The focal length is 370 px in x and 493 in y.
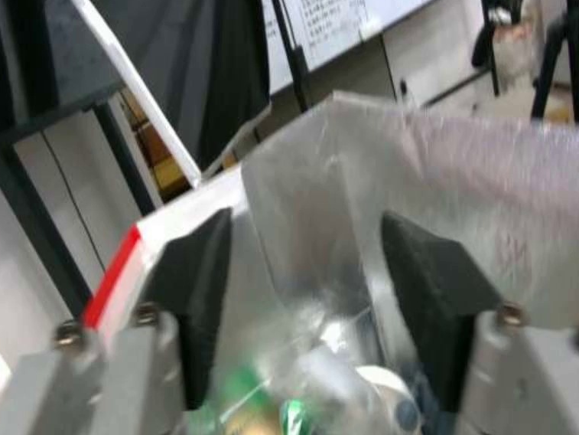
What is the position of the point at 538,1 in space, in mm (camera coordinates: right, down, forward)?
(1591, -1035, 2421)

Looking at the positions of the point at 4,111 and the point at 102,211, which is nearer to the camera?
the point at 4,111

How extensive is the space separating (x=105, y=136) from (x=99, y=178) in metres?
0.111

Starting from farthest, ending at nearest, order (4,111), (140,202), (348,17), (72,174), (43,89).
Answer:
(348,17) > (140,202) > (72,174) > (43,89) > (4,111)

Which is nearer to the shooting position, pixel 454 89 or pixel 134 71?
pixel 134 71

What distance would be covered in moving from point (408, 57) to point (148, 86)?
197.5cm

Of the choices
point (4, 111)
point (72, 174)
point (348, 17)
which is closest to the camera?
point (4, 111)

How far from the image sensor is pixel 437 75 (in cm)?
244.7

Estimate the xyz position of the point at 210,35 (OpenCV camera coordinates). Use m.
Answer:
(-0.191, -0.329, 0.893)

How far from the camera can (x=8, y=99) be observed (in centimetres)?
65.3

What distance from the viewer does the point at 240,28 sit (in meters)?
0.970

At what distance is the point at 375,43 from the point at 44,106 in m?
2.068

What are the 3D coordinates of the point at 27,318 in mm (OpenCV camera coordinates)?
(-590, 170, 805)

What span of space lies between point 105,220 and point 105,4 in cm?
55.6

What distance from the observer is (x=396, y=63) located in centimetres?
240.3

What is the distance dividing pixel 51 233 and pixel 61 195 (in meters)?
0.220

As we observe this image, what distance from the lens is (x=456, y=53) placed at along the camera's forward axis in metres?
2.423

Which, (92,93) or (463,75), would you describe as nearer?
(92,93)

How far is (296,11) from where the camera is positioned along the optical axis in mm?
2227

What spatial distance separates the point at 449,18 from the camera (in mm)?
2362

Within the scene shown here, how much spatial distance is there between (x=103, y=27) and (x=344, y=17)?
175.3cm

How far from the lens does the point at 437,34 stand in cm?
237.8

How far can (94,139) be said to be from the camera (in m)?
1.223
